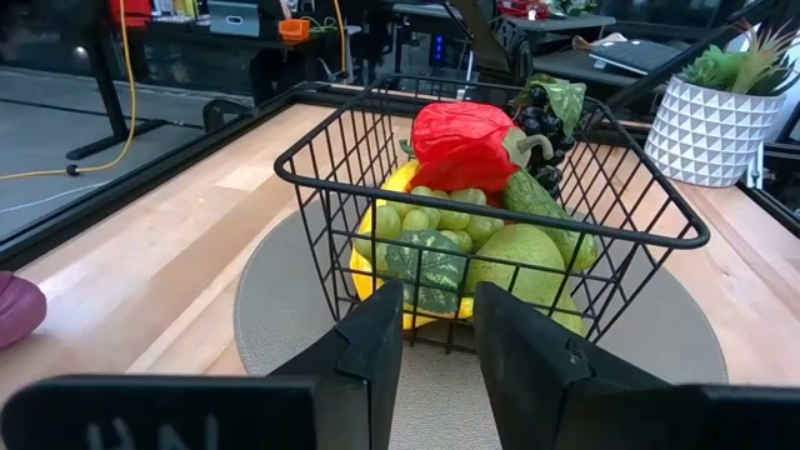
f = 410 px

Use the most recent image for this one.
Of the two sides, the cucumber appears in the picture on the right.
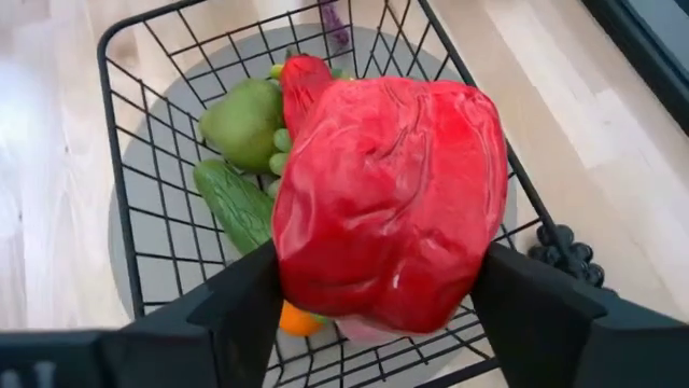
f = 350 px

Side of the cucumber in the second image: left.
